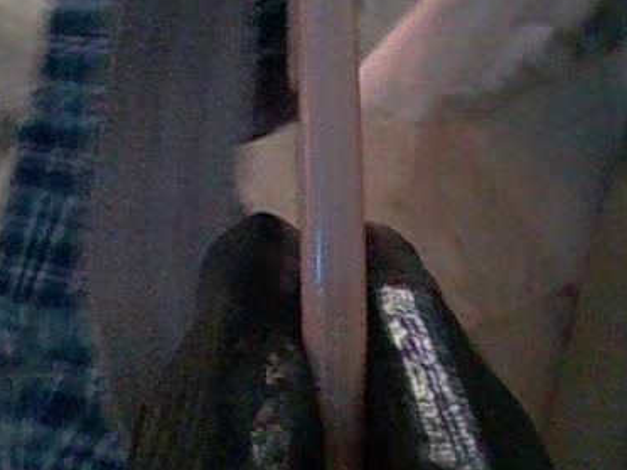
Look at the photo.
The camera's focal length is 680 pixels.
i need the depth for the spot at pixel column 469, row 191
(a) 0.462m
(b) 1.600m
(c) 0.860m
(c) 0.860m
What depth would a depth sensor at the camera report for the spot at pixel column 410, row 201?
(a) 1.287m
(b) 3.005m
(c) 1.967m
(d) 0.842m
(d) 0.842m
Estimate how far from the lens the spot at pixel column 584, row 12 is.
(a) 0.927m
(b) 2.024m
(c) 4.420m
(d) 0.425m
(a) 0.927m
